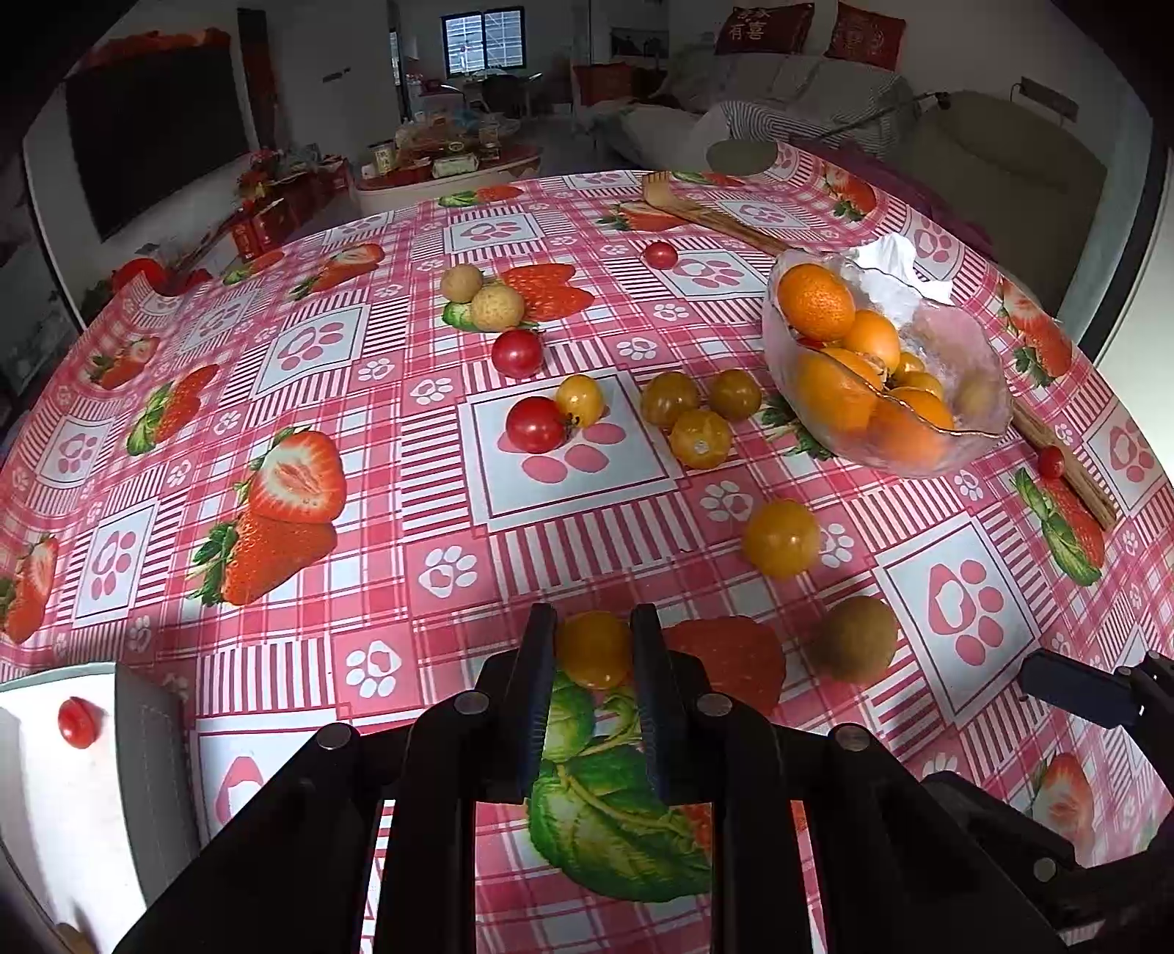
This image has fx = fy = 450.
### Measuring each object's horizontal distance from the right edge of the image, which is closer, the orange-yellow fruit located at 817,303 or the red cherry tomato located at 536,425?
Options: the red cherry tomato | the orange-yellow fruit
the orange-yellow fruit

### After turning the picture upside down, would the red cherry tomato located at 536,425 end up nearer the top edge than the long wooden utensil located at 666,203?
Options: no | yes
yes

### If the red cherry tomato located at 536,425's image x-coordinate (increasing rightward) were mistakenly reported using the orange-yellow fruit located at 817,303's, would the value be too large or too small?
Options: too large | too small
too large

